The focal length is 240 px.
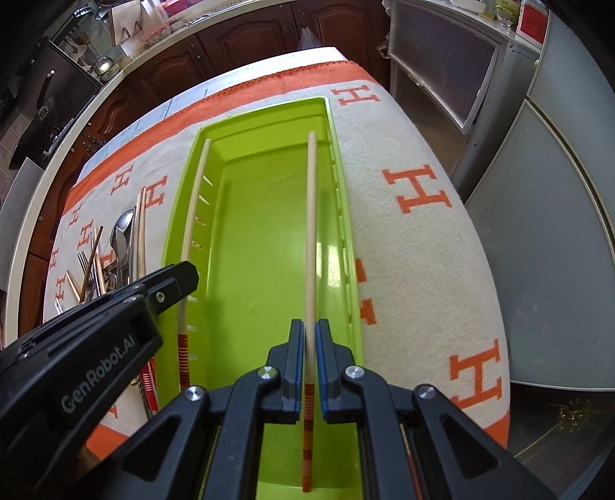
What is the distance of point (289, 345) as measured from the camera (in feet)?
0.315

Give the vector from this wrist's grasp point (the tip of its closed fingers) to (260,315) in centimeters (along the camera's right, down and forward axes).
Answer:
(-3.4, -0.2, 2.6)

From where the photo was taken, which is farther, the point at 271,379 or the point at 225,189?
the point at 225,189

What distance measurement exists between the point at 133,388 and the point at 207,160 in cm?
22.6

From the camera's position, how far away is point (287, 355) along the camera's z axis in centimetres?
8.9

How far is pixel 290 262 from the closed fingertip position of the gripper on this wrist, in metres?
0.053

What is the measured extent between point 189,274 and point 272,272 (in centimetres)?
5.8

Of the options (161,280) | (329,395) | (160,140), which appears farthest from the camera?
(160,140)

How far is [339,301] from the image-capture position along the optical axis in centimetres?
14.8

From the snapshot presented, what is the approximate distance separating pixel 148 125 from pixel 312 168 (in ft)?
1.349

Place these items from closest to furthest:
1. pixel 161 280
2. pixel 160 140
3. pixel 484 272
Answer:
pixel 161 280 < pixel 484 272 < pixel 160 140

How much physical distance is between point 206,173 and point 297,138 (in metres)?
0.087

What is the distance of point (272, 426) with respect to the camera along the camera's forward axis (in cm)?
12.9

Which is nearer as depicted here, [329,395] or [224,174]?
[329,395]

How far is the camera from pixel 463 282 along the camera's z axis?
5.45 inches

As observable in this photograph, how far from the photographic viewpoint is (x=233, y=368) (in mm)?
146

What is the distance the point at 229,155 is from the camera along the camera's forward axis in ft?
0.657

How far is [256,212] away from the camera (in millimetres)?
183

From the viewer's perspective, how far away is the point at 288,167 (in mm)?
192

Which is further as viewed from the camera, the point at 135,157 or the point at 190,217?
the point at 135,157

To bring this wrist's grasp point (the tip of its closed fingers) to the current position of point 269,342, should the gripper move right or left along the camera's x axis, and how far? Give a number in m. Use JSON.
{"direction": "left", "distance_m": 0.027}

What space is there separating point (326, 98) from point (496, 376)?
24.8 centimetres

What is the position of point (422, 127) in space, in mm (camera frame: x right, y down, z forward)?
(425, -511, 691)

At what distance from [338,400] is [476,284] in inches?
5.23

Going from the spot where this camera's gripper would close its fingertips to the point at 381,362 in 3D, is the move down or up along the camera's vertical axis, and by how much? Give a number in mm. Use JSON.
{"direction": "down", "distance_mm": 25}

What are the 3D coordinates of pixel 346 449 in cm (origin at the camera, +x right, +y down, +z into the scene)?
(2.5, 11.9, 11.5)

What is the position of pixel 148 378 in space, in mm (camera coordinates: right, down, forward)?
(-138, 98, 151)
